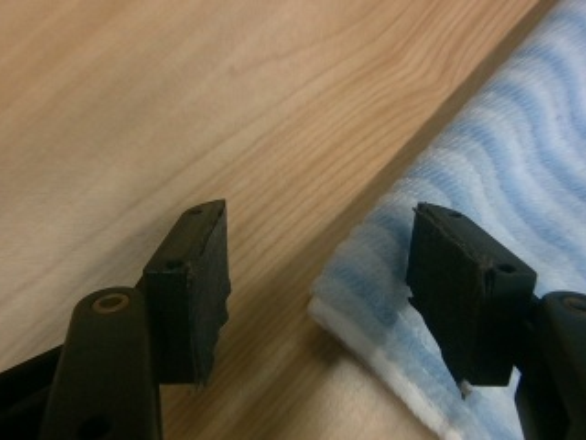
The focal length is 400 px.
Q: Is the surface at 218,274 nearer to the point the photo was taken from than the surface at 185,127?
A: yes
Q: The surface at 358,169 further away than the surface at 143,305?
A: yes
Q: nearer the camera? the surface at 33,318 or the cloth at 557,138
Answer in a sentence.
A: Out of the surface at 33,318 and the cloth at 557,138, closest to the camera is the surface at 33,318.
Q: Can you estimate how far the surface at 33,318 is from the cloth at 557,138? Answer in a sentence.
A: Between the cloth at 557,138 and the surface at 33,318, the distance is 161 mm.
